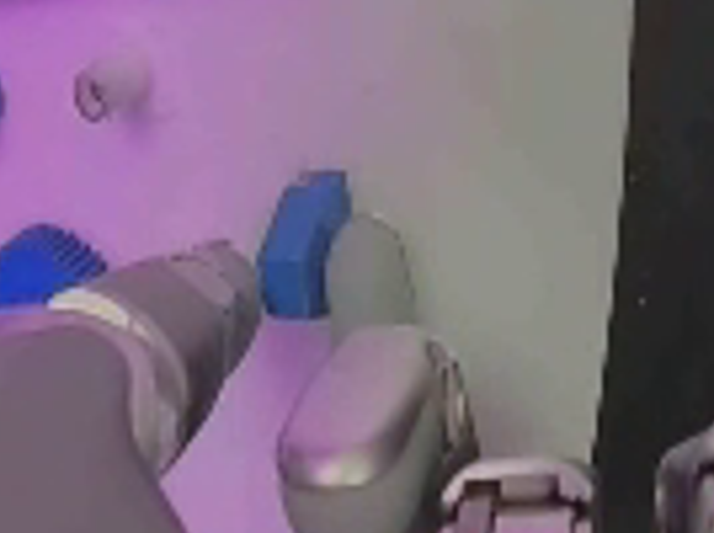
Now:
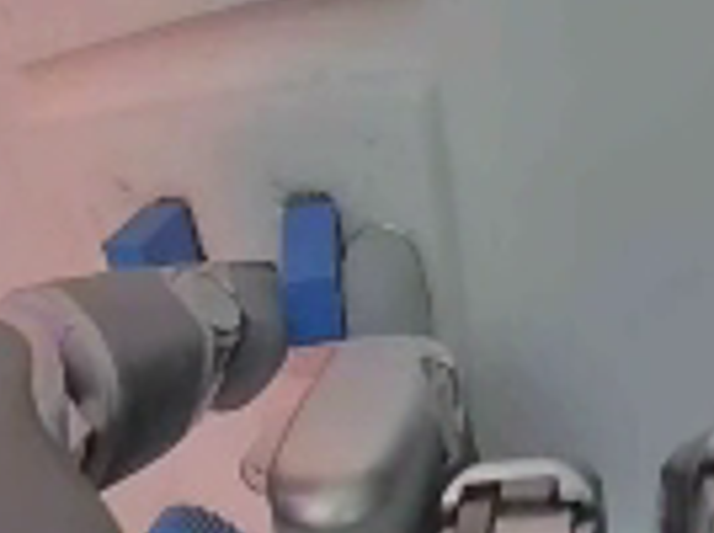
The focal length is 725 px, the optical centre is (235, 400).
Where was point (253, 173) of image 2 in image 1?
out of view
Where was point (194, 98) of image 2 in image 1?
out of view
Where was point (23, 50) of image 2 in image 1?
out of view
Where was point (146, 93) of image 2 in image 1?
out of view
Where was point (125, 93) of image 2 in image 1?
out of view
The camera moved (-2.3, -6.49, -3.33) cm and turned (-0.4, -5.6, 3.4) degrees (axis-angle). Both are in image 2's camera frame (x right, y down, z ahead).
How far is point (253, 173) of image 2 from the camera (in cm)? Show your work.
In image 1: out of view, so can't triangulate
Estimated depth ≈ 14.6 cm
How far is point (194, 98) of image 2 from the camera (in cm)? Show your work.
In image 1: out of view, so can't triangulate
Estimated depth ≈ 14.5 cm
